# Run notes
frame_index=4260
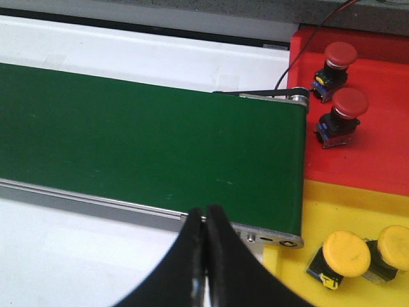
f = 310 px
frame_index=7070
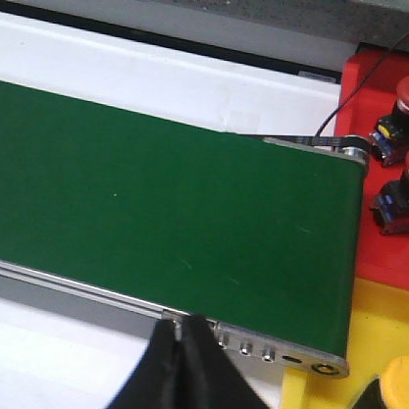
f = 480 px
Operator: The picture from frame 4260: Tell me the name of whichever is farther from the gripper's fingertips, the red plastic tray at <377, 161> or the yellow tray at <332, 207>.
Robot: the red plastic tray
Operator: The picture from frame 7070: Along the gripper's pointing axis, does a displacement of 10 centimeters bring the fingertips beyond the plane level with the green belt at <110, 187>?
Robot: no
